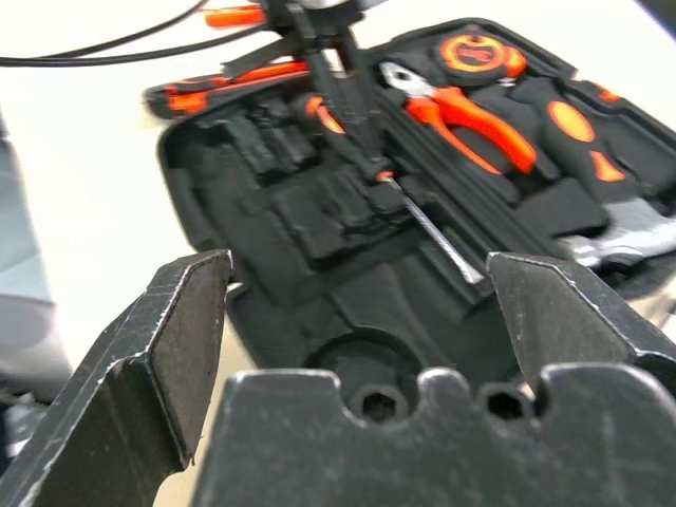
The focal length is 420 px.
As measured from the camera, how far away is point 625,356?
0.06 metres

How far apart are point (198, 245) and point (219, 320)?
0.13 meters

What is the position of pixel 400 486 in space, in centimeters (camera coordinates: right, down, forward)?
(0.7, 2.3, 4.1)

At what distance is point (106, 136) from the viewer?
1.007 ft

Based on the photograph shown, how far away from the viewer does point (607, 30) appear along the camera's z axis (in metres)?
0.36

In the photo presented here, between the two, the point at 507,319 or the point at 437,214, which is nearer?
the point at 507,319

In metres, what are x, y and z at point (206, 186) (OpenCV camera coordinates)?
(-0.077, -0.042, 0.258)

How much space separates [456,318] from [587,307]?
5.59 inches

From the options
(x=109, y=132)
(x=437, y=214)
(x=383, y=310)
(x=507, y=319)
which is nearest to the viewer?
(x=507, y=319)

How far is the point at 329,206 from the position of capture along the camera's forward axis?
0.24 metres

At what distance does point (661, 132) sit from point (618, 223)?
78mm

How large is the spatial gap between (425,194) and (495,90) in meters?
0.11

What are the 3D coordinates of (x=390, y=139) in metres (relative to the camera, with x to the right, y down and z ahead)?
(0.038, -0.072, 0.266)

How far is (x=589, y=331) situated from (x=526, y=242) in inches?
6.53

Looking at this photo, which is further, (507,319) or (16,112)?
(16,112)

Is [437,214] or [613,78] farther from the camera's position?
[613,78]

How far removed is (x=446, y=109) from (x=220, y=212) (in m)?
0.17

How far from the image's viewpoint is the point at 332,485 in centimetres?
4.1

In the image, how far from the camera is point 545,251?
215mm

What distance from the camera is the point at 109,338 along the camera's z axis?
0.06 meters

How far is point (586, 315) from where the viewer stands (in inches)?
2.59

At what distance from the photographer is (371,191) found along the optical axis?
0.802 feet

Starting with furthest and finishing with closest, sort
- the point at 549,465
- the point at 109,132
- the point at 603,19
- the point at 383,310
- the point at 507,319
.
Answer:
the point at 603,19, the point at 109,132, the point at 383,310, the point at 507,319, the point at 549,465
